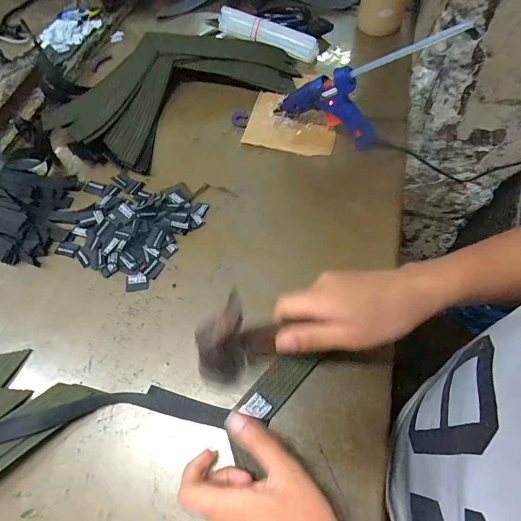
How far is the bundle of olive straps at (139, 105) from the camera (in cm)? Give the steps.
Endpoints: (74, 153), (262, 43)
Actual size ≈ 32.0 cm
Size in the image = √((262 - 74)² + (153 - 43)²) = 218 px
Focal length ≈ 340 px
Depth = focal length · actual size / size in the image = 340 · 32.0 / 218 = 49.9 cm
